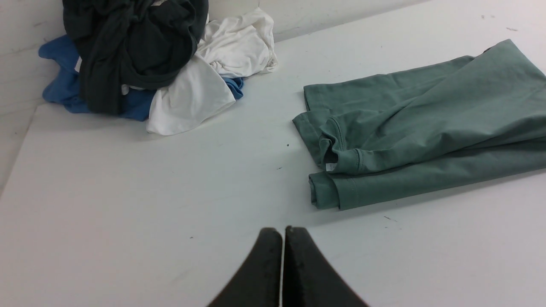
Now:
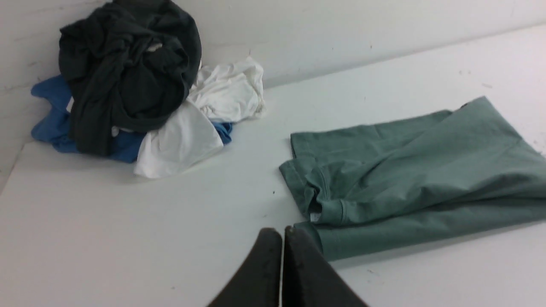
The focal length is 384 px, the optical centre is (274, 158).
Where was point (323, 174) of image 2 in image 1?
[338, 124]
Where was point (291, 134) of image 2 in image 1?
[305, 87]
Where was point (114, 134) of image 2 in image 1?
[124, 93]
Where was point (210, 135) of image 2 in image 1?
[221, 91]
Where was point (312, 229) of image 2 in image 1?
[328, 178]
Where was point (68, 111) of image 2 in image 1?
[77, 71]
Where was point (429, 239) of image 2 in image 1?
[449, 186]
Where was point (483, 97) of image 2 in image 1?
[508, 41]
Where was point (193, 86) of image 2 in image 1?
[201, 40]
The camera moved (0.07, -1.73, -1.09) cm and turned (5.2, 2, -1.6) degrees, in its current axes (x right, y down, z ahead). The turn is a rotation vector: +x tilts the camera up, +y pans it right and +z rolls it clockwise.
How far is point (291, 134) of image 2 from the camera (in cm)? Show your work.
Match in image 1: (305, 87)
Lens distortion: small
With the camera's turn undone = (305, 87) rotated by (-5.2, -2, 1.6) degrees = (293, 123)
Parallax in y = 123 - 134 = -11 px
Pixels from centre = 123 - 158 = -35 px
Depth = (focal length * move down - pixels from centre * move ahead) / parallax = (384 * (-1.73) - (-35) * (-1.09)) / (-11) = (-664.32 - 38.15) / (-11) = -702.47 / (-11) = 63.9 cm
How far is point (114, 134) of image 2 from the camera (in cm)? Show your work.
Match in image 1: (124, 93)
Lens distortion: small
With the camera's turn undone = (124, 93) rotated by (-5.2, -2, 1.6) degrees = (112, 123)
Parallax in y = 123 - 134 = -11 px
Pixels from centre = 123 - 158 = -35 px
Depth = (focal length * move down - pixels from centre * move ahead) / parallax = (384 * (-1.73) - (-35) * (-1.09)) / (-11) = (-664.32 - 38.15) / (-11) = -702.47 / (-11) = 63.9 cm
